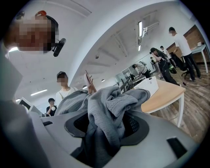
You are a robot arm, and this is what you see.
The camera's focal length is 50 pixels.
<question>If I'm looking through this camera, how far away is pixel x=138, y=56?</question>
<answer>It's roughly 188 inches from the lens.</answer>
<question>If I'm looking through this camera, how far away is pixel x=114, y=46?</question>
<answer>It's roughly 116 inches from the lens.</answer>
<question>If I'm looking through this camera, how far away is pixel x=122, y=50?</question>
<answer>It's roughly 150 inches from the lens.</answer>
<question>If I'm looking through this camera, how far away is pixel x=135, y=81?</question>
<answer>It's roughly 98 inches from the lens.</answer>
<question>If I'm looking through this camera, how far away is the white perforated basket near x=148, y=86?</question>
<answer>It's roughly 21 inches from the lens.</answer>
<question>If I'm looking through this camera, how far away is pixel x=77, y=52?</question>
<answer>It's roughly 49 inches from the lens.</answer>
